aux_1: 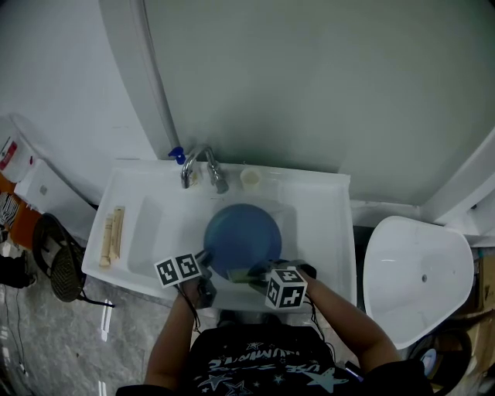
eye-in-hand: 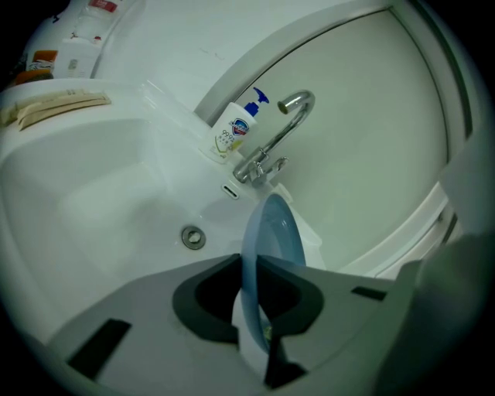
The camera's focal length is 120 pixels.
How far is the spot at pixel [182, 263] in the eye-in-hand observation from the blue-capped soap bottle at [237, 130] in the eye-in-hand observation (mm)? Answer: 326
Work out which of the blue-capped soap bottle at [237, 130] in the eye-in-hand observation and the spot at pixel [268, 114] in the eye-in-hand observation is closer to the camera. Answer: blue-capped soap bottle at [237, 130] in the eye-in-hand observation
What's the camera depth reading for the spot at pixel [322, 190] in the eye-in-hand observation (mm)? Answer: 537
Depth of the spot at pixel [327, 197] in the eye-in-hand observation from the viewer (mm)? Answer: 549
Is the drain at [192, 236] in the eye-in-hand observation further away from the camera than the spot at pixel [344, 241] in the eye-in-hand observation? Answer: No
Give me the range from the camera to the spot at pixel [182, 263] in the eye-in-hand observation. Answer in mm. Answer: 221
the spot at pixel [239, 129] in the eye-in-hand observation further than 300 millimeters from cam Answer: No
